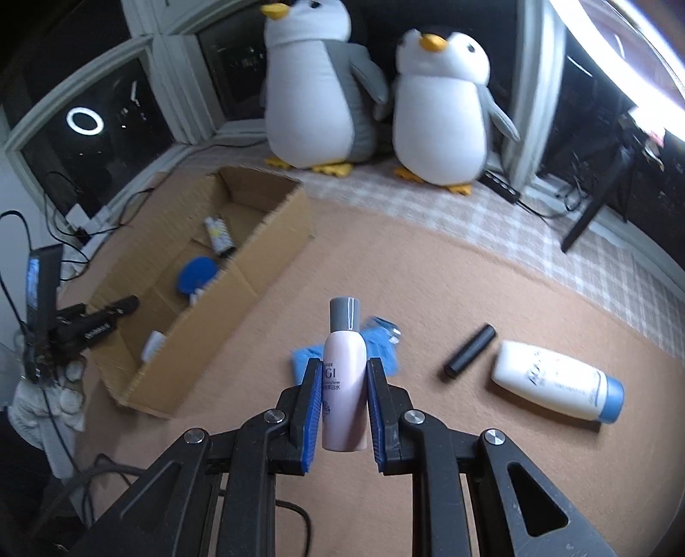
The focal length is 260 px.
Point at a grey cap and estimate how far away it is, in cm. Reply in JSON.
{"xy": [344, 315], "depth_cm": 11.6}
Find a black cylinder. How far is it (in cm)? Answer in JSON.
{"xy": [469, 349], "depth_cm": 18.4}
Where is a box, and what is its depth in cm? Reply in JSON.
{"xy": [240, 274], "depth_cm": 20.6}
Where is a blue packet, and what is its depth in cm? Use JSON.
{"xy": [381, 347], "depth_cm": 18.6}
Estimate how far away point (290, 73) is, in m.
0.238
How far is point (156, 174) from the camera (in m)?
0.480
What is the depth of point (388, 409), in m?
0.080
